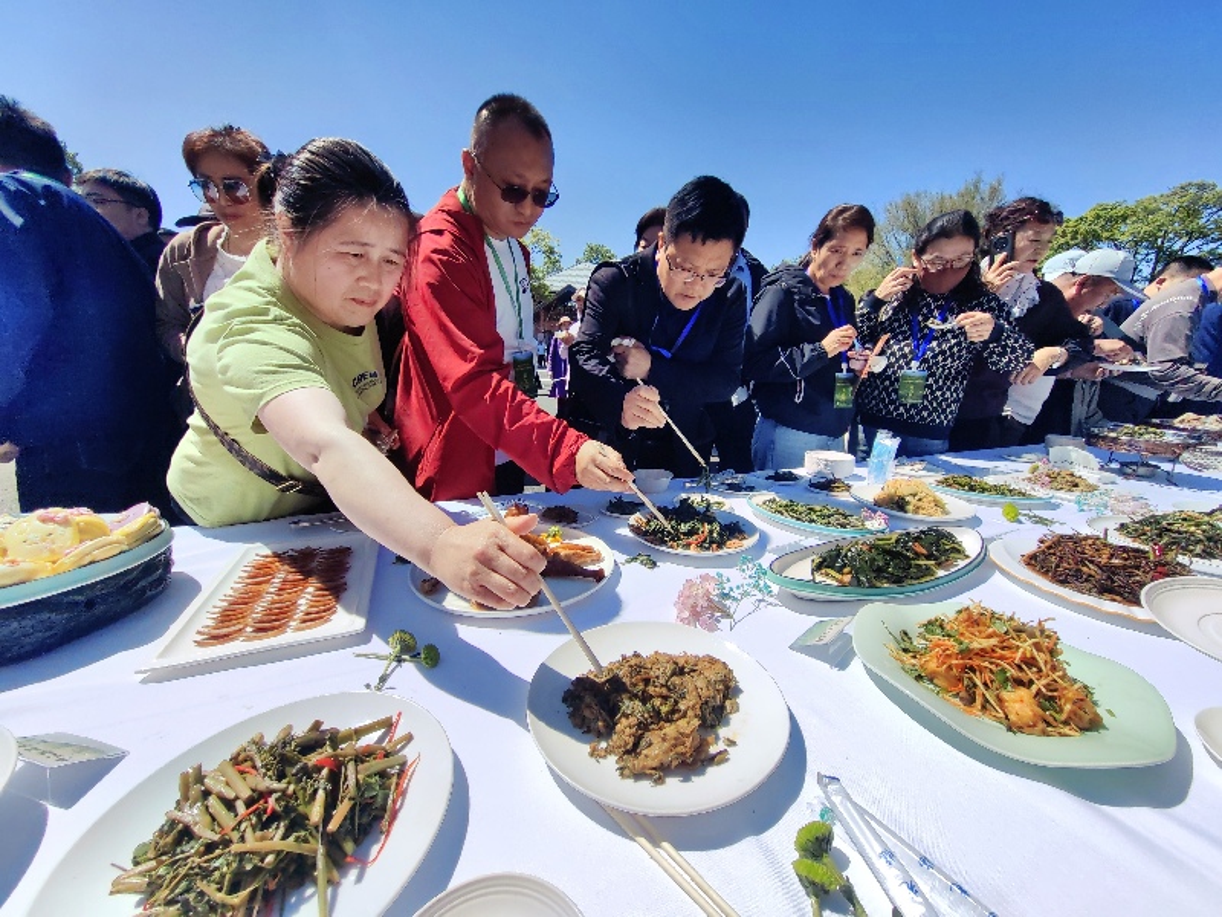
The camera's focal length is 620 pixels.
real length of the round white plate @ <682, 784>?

About 9.6 inches.

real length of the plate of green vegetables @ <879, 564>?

About 12.5 inches.

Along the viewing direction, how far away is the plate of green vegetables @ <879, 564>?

About 35.3 inches.

